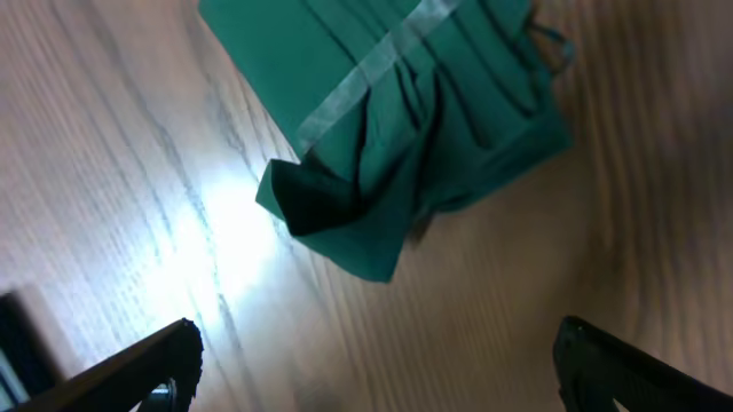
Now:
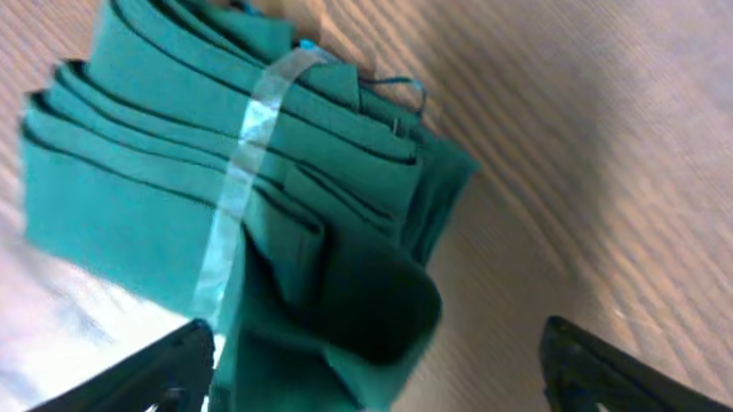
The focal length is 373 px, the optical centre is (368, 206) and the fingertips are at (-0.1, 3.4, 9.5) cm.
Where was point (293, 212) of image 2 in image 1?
[411, 103]
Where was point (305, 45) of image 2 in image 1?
out of view
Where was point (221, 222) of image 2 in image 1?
[353, 78]
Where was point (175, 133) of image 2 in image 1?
out of view
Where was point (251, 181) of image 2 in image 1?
[395, 59]
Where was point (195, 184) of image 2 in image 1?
[350, 37]
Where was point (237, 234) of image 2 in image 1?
[361, 95]
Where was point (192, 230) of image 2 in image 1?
[329, 73]
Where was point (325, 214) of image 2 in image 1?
[433, 119]
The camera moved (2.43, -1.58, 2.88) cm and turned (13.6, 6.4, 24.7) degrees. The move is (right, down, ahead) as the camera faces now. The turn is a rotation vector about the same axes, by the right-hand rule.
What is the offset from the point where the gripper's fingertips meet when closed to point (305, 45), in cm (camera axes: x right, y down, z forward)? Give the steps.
Match in image 1: out of view, so can't triangulate
Estimated depth ≈ 18.0 cm
Right of the camera = (x − centre x) × depth / focal length = (305 − 368) × 18.0 / 373 = -3.0 cm
Down from the camera = (y − centre y) × depth / focal length = (45 − 206) × 18.0 / 373 = -7.8 cm
Offset = (right, down, depth) − fingertips = (-3.0, -7.8, 18.0) − (-0.1, 3.4, 9.5) = (-2.9, -11.2, 8.5) cm
Between the fingers? no
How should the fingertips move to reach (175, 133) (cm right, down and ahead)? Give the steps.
Match in image 1: out of view, so can't triangulate
Estimated depth ≈ 15.9 cm
Right of the camera = (x − centre x) × depth / focal length = (175 − 368) × 15.9 / 373 = -8.2 cm
Down from the camera = (y − centre y) × depth / focal length = (133 − 206) × 15.9 / 373 = -3.1 cm
Offset = (right, down, depth) − fingertips = (-8.2, -3.1, 15.9) − (-0.1, 3.4, 9.5) = (-8.1, -6.5, 6.4) cm
Between the fingers? no
